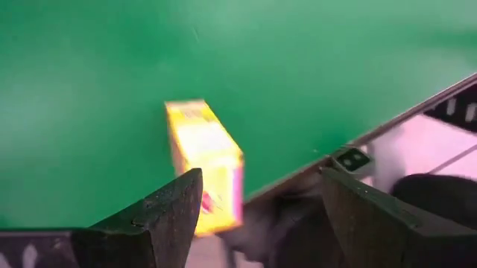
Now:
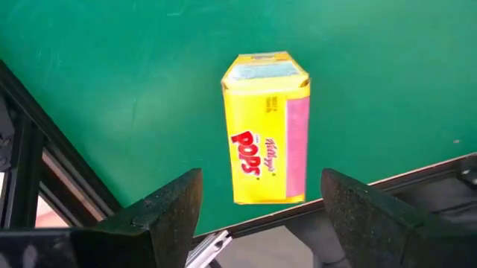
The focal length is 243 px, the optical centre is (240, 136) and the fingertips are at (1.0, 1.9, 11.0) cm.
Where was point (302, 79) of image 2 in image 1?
[237, 153]
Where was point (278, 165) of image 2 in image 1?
[224, 204]
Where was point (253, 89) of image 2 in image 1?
[206, 163]
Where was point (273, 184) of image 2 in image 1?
[221, 217]
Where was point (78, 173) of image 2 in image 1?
out of view
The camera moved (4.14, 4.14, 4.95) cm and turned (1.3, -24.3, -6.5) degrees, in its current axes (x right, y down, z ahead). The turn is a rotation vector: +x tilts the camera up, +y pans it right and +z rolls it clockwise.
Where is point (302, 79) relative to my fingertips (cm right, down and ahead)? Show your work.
In image 1: (237, 153)
Lens distortion: small
With the camera's turn undone = (237, 153) rotated by (-1.3, 24.3, 6.5) degrees = (343, 166)
Shift in y = 166 - 79 = 87 px
Pixels from centre = 166 - 136 = 30 px
Depth = (focal length * move down - pixels from centre * move ahead) / shift = (243 * 4.14 - 30 * 4.95) / 87 = (1006.02 - 148.5) / 87 = 857.52 / 87 = 9.9 cm
Right of the camera = (x - centre x) * depth / focal length = (302 - 240) * 9.9 / 243 = 2.5 cm
Down from the camera = (y - centre y) * depth / focal length = (79 - 136) * 9.9 / 243 = -2.3 cm
Offset = (right, down, depth) - fingertips = (2.5, -2.3, 9.9) - (1.0, 1.9, 11.0) = (1.5, -4.2, -1.1) cm
Between the fingers? no
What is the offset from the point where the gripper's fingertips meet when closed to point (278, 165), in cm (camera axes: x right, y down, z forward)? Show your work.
In image 1: (224, 204)
Lens distortion: small
With the camera's turn undone = (224, 204) rotated by (-1.3, 24.3, 6.5) degrees = (322, 218)
Shift in y = 218 - 165 = 53 px
Pixels from centre = 218 - 136 = 82 px
Depth = (focal length * move down - pixels from centre * move ahead) / shift = (243 * 4.14 - 82 * 4.95) / 53 = (1006.02 - 405.9) / 53 = 600.12 / 53 = 11.3 cm
Right of the camera = (x - centre x) * depth / focal length = (278 - 240) * 11.3 / 243 = 1.8 cm
Down from the camera = (y - centre y) * depth / focal length = (165 - 136) * 11.3 / 243 = 1.3 cm
Offset = (right, down, depth) - fingertips = (1.8, 1.3, 11.3) - (1.0, 1.9, 11.0) = (0.8, -0.6, 0.3) cm
Between the fingers? maybe
